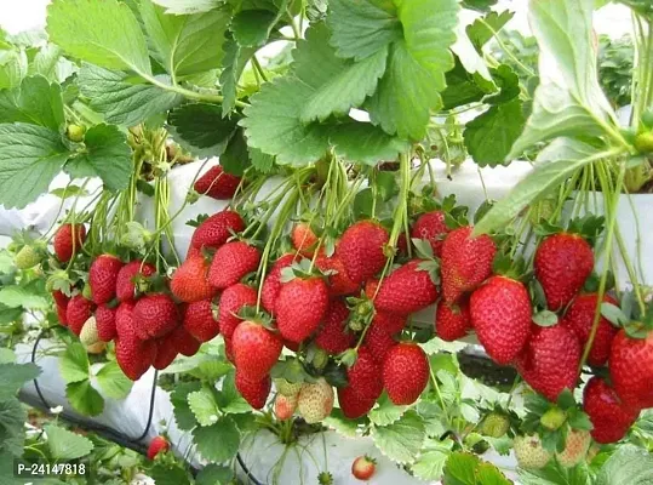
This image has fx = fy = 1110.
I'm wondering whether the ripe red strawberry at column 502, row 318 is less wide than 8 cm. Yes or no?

Yes

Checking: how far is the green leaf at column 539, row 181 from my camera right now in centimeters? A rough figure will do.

52 cm

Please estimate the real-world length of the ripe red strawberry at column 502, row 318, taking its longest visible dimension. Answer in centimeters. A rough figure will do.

5 cm

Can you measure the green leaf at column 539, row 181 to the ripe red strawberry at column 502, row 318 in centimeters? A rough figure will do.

11 cm

